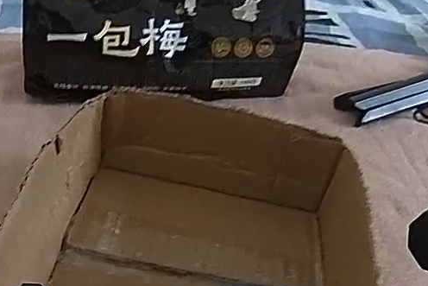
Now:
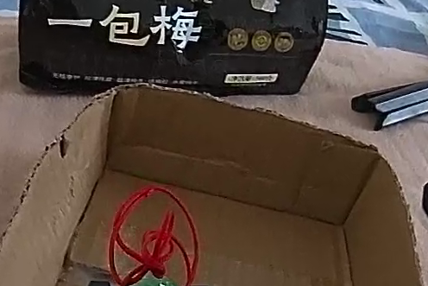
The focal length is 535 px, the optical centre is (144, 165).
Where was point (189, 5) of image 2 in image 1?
[175, 18]
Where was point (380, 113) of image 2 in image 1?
[361, 111]
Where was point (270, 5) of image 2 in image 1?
[250, 15]
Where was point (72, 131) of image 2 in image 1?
[65, 132]
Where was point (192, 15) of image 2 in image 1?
[178, 27]
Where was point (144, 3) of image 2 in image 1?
[134, 17]
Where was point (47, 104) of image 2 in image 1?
[50, 111]
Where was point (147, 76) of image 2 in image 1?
[140, 83]
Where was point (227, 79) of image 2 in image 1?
[213, 84]
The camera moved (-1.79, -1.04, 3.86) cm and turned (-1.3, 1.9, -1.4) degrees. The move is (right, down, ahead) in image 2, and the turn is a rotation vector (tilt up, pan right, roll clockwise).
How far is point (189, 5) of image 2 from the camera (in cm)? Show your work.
Match in image 1: (175, 18)
Lens distortion: too large to triangulate
Estimated depth ≈ 37.0 cm
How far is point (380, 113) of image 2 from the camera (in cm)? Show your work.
Match in image 1: (361, 111)
Lens distortion: too large to triangulate
Estimated depth ≈ 41.4 cm
